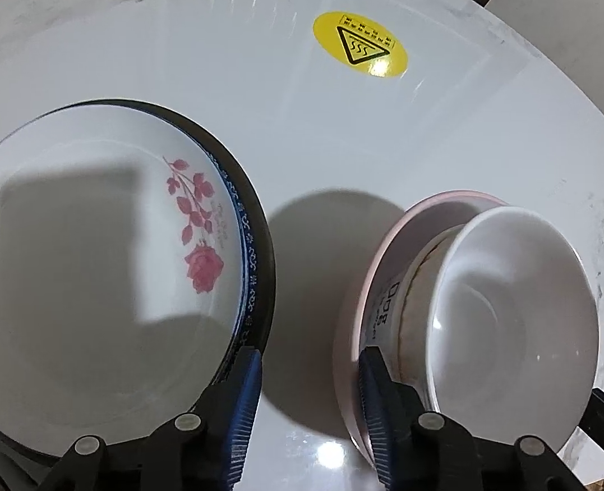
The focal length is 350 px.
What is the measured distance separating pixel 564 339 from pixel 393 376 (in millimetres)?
108

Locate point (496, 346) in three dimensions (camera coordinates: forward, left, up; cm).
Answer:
(16.0, -10.5, -5.3)

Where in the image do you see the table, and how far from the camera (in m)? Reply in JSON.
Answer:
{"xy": [257, 100], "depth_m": 0.229}

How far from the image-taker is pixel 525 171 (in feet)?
0.990

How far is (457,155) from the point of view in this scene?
0.892ft

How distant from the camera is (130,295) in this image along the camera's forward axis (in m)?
0.162

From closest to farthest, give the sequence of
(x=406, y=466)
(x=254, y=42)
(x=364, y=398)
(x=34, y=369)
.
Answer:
1. (x=406, y=466)
2. (x=364, y=398)
3. (x=34, y=369)
4. (x=254, y=42)

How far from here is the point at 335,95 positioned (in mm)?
251

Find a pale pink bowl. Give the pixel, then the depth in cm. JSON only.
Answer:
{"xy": [359, 291], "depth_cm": 11.6}

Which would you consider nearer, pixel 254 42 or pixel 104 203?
pixel 104 203

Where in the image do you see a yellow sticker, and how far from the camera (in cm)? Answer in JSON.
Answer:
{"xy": [360, 44], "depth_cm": 28.4}

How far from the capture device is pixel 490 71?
1.151ft

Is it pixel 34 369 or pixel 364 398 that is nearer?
pixel 364 398

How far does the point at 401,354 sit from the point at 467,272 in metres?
0.075

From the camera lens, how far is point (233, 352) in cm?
13.6

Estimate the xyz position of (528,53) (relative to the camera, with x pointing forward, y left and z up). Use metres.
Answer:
(0.434, -0.385, 0.341)

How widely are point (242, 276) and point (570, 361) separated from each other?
169 millimetres

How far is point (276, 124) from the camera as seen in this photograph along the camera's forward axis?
226mm

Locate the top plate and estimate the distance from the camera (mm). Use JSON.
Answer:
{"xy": [89, 269], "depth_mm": 158}

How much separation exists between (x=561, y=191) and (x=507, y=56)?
0.231 meters

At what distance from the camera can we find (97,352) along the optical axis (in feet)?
0.481

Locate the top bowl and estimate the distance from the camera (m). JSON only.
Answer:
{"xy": [510, 312], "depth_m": 0.159}
